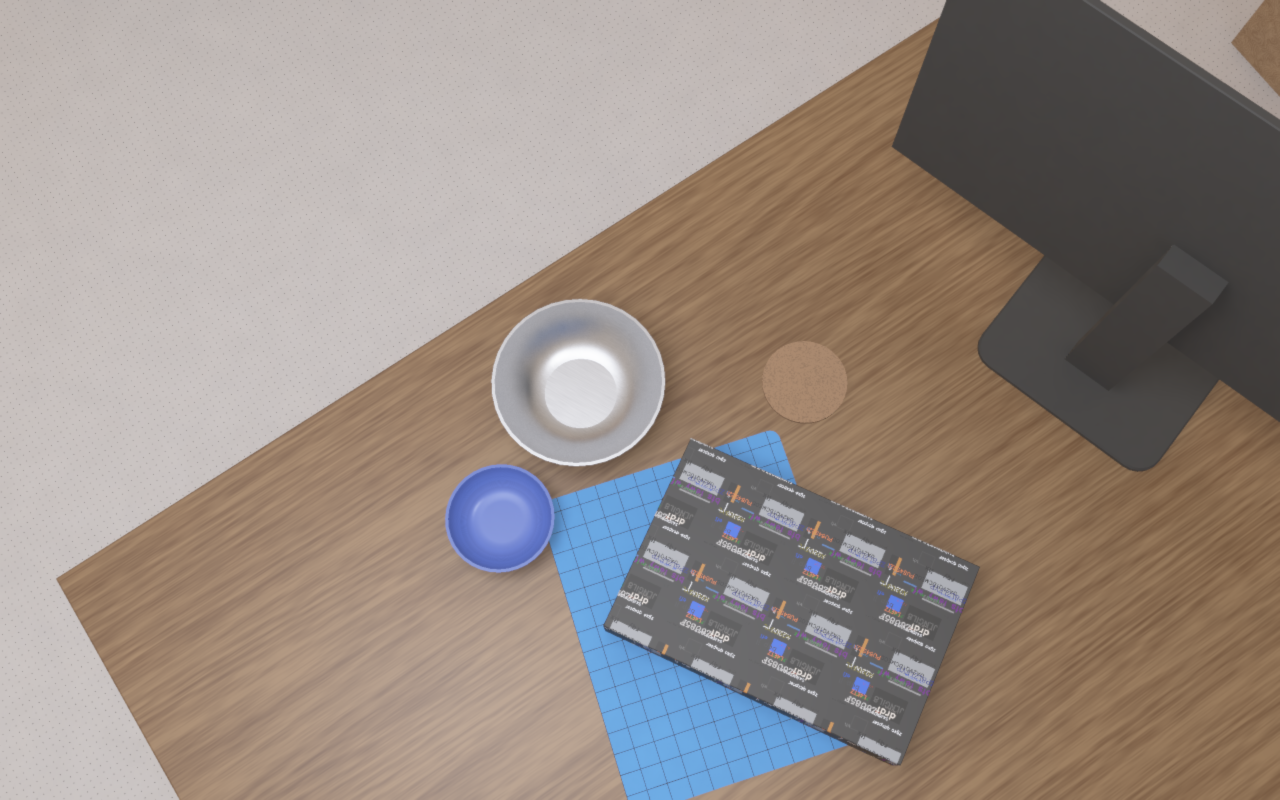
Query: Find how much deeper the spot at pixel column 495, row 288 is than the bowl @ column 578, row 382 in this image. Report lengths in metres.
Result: 0.96
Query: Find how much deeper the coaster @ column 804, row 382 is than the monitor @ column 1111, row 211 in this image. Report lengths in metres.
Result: 0.23
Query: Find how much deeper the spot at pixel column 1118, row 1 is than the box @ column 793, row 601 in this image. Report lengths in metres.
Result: 1.21
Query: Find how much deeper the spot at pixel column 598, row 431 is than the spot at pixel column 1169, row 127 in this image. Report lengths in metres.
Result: 0.37
